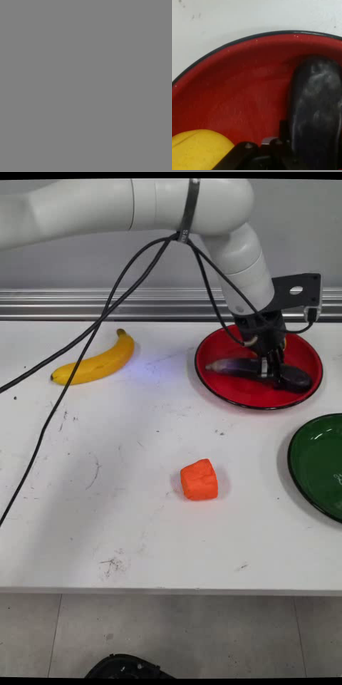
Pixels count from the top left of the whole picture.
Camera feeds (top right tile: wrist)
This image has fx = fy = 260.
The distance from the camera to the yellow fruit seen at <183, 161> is 0.17 m.
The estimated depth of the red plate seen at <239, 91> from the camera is 0.23 m.
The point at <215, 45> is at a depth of 0.24 m.
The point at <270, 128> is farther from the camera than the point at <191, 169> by 0.05 m.
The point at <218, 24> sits 0.24 m from the camera.
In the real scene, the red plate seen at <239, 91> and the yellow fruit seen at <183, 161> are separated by 0.08 m, point to point.
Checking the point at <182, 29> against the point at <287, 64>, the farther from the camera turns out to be the point at <182, 29>.
